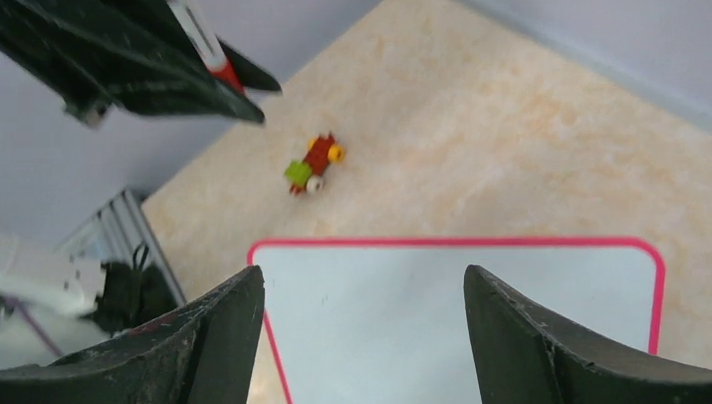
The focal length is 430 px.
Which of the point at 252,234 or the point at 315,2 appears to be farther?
the point at 315,2

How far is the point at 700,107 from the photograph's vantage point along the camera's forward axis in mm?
550

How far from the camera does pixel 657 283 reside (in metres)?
0.295

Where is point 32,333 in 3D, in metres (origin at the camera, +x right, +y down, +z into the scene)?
(-0.576, 0.234, 0.781)

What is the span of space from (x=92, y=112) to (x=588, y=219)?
0.535 m

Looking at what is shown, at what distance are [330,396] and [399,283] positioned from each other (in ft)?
0.566

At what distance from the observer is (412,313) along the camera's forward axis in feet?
1.236

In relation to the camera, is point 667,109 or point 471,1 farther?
point 471,1

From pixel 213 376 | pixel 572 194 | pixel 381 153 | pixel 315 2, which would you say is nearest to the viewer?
pixel 213 376

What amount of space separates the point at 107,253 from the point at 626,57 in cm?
92.6

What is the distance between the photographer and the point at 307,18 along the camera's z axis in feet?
2.882

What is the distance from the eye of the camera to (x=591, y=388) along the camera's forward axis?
0.061 meters

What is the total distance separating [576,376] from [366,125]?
692 mm

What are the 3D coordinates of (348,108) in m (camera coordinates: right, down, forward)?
(-0.013, -0.166, 0.773)

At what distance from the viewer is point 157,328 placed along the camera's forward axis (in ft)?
0.294

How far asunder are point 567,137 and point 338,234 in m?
0.361

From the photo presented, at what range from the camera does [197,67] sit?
20.3 centimetres

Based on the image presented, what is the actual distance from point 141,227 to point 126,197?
0.095 m

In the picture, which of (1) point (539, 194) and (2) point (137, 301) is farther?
(2) point (137, 301)

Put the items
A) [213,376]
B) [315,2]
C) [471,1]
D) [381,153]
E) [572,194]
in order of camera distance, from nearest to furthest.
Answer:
[213,376], [572,194], [381,153], [471,1], [315,2]

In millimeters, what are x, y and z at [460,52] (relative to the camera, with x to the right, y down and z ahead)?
(181, -258, 742)

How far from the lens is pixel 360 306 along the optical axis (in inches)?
15.58

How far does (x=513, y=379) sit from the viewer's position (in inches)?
3.83
